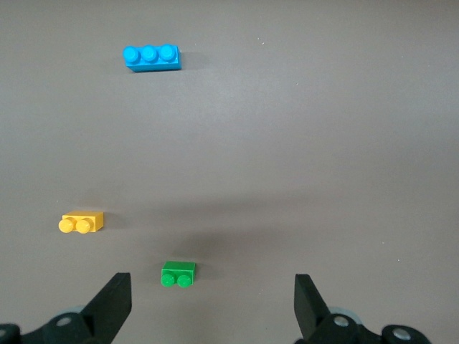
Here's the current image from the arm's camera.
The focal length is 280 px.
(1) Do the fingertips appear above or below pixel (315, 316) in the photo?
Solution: above
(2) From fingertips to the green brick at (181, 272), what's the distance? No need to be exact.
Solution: 41 cm
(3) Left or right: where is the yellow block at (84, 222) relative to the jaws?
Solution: left
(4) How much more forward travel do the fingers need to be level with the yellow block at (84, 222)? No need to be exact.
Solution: 35 cm
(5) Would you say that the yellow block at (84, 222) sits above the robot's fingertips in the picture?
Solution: yes
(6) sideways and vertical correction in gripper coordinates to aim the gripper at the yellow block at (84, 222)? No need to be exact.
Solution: left 26 cm / down 6 cm
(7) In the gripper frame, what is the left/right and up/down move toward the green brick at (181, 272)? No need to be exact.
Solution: left 9 cm / down 16 cm
